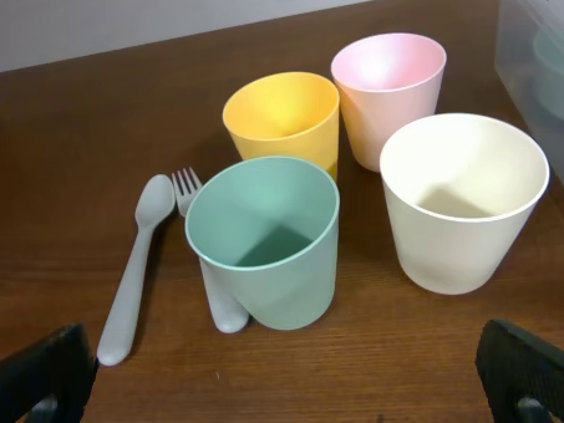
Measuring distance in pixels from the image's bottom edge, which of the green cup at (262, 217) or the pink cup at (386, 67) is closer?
the green cup

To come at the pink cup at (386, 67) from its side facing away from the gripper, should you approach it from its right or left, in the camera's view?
right

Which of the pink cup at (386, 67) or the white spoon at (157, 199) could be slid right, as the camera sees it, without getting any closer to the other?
the pink cup

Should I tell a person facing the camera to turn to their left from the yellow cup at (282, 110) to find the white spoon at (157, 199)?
no

